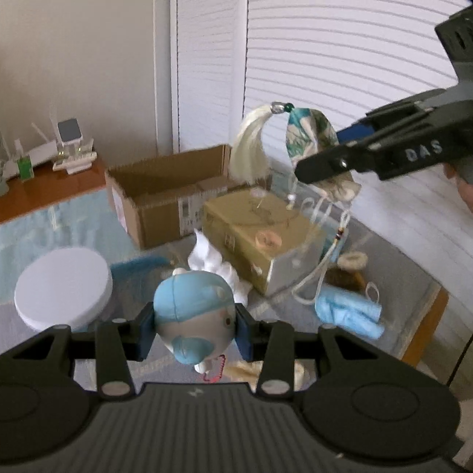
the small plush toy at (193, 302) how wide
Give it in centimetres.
4.4 centimetres
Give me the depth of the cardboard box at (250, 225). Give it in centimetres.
30.2 centimetres
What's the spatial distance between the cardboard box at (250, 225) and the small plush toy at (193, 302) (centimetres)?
19.8 centimetres
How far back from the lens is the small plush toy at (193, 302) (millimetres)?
120 millimetres
